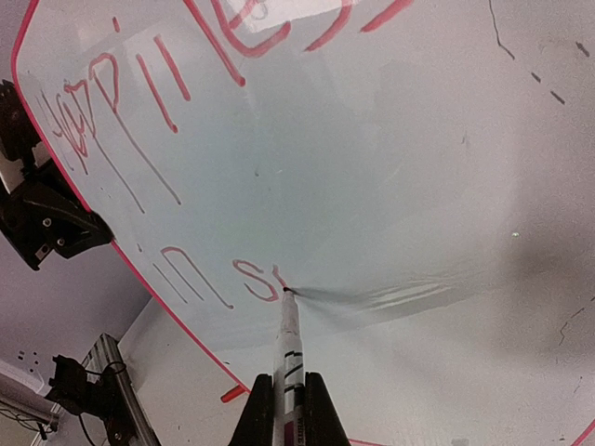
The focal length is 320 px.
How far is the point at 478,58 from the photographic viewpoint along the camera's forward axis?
6.0 centimetres

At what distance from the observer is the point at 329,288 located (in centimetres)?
13.6

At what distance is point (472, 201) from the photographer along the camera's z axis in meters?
0.08

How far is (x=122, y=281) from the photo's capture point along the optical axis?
0.66 m

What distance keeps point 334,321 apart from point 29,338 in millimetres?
747

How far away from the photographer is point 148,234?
0.553 ft

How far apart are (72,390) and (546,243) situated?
62.0 centimetres

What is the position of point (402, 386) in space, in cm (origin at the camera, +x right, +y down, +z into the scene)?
(7.2, 10.4, 17.8)

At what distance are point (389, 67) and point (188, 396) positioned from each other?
527mm

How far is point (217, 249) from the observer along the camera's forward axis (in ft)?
0.49

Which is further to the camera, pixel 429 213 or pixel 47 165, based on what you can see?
pixel 47 165

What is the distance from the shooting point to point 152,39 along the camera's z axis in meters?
0.09

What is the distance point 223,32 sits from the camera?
0.08 m

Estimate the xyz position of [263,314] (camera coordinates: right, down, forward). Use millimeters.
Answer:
(-14, 50, 172)

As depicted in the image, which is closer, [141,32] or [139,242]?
[141,32]

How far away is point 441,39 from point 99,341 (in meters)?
0.82

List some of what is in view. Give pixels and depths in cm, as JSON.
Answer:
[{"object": "marker", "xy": [291, 339], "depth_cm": 11.9}]

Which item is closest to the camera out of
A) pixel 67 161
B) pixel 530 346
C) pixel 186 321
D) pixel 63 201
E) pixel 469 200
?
pixel 469 200
